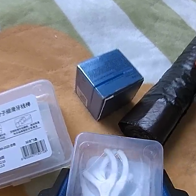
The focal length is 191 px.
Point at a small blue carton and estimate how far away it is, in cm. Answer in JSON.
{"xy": [108, 81], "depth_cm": 12.5}
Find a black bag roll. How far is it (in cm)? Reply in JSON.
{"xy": [170, 97], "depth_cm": 13.4}
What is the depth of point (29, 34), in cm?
15.7
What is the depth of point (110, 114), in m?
0.149
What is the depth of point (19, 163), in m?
0.097
